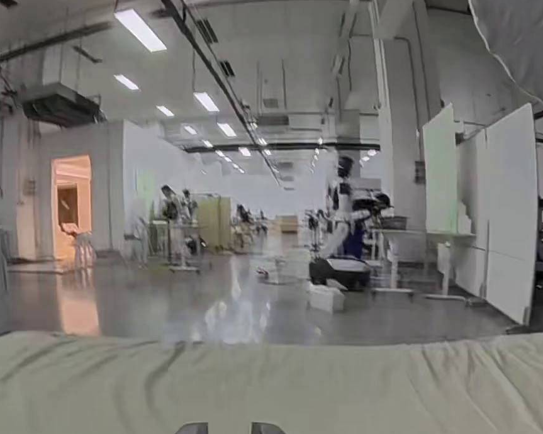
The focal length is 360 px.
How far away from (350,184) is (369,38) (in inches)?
169.91

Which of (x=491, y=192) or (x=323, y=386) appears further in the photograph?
(x=491, y=192)

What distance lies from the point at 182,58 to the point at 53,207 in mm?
4191

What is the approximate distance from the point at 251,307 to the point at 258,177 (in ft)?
14.770

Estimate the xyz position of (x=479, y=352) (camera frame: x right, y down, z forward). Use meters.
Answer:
(0.607, 0.361, 0.874)

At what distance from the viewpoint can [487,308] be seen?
3178 mm

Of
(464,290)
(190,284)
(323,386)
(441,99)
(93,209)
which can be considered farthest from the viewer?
(93,209)

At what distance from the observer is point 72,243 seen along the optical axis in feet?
21.322

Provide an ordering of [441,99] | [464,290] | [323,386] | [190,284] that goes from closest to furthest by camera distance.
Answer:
[323,386] < [464,290] < [190,284] < [441,99]

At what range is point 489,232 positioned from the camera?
10.436 ft

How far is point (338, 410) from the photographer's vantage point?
2.027 ft

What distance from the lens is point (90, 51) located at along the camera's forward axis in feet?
20.783

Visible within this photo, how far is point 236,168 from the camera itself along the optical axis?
25.174ft

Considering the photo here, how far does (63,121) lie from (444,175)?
700.1cm

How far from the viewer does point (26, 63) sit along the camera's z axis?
587.1 cm

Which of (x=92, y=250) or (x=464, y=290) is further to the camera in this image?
(x=92, y=250)

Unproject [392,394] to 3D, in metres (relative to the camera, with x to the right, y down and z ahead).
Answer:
(0.268, 0.365, 0.671)

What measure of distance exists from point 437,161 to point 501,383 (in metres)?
3.984

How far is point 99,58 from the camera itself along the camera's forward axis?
666.4cm

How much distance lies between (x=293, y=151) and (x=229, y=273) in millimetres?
3368

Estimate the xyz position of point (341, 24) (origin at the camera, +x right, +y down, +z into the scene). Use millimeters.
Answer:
(1435, -3810, 6461)

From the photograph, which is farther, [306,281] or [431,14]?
[431,14]

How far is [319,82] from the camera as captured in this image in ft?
25.623
